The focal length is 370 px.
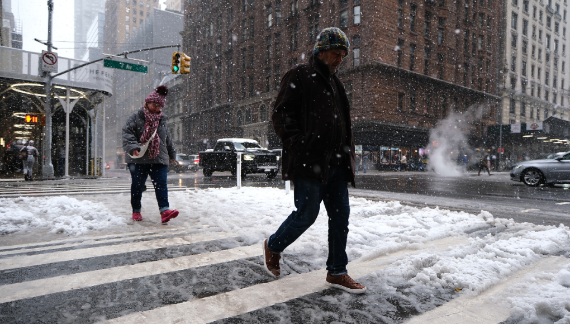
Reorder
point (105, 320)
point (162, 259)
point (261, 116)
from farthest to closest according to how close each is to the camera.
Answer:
point (261, 116), point (162, 259), point (105, 320)

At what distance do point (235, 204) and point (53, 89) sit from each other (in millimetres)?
17251

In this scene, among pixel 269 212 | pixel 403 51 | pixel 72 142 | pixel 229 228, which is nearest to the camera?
pixel 229 228

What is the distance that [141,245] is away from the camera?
3777 millimetres

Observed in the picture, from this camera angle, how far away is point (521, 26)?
5206 cm

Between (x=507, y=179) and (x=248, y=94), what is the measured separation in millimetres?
32548

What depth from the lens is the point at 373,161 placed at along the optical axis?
34.2m

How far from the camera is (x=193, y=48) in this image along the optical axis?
57.1 meters

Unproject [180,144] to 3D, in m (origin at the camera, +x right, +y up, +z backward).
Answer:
(-17.82, 2.90, -62.12)

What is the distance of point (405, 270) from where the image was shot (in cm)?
289

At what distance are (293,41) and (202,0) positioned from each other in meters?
22.7

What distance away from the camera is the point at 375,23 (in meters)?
32.4

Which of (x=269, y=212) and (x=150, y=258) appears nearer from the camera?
(x=150, y=258)

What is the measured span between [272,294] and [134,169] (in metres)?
3.30

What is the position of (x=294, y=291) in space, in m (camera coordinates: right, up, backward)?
(0.07, -0.89, -2.53)

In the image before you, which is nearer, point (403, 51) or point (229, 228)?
point (229, 228)

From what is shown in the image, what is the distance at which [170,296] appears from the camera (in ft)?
7.89

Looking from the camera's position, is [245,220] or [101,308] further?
[245,220]

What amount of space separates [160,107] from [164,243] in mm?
2104

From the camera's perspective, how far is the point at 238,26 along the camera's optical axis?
48.1 metres

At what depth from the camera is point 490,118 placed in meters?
45.5

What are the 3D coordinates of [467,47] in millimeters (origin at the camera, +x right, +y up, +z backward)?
(20915, 13100, -41875)

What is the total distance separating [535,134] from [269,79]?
31991 millimetres
